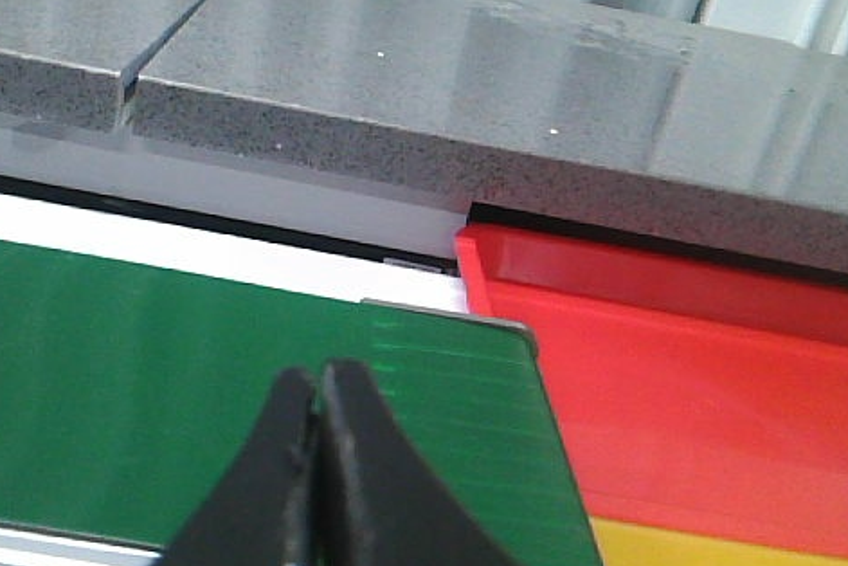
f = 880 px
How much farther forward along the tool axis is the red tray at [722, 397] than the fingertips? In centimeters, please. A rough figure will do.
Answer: 32 cm
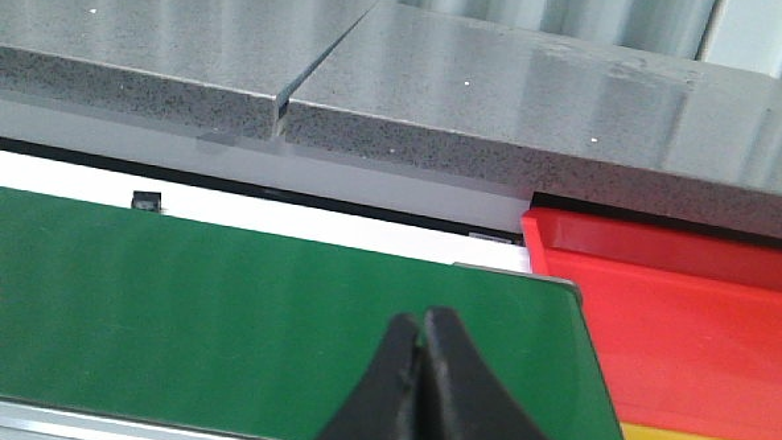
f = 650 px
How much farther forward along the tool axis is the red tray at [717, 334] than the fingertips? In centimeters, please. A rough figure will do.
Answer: 32 cm
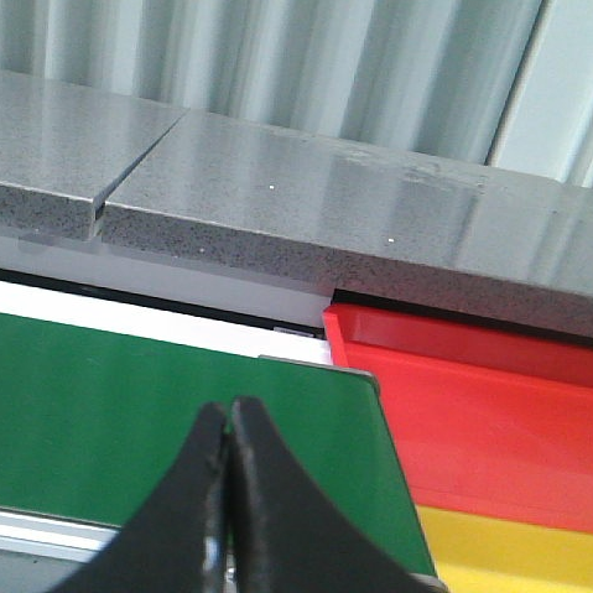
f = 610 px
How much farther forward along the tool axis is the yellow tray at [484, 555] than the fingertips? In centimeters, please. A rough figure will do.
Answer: 17 cm
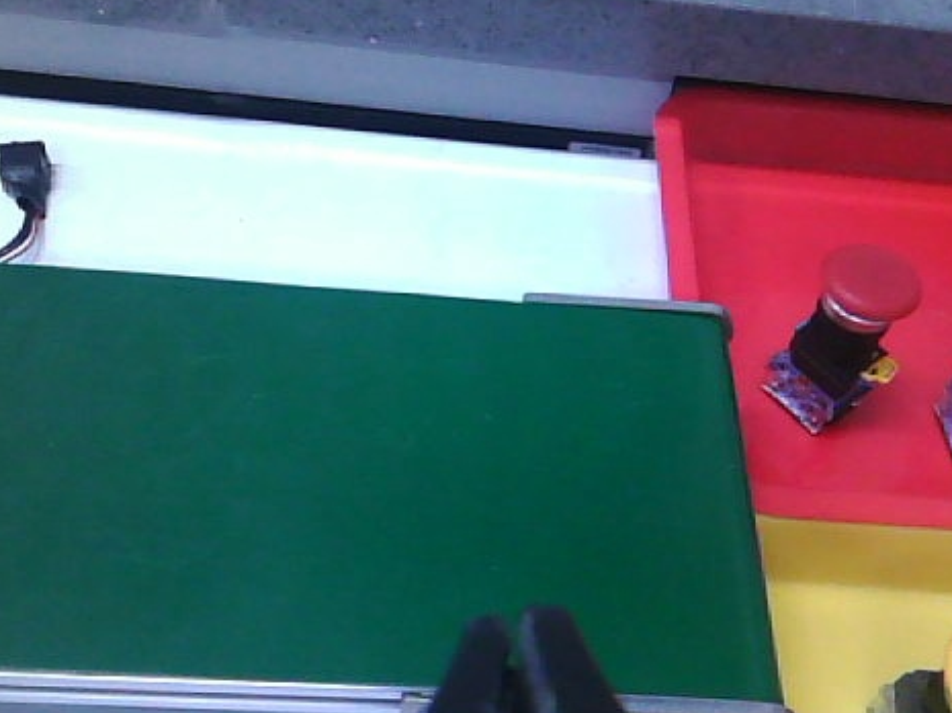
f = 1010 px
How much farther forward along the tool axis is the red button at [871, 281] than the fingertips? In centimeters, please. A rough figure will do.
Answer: 28 cm
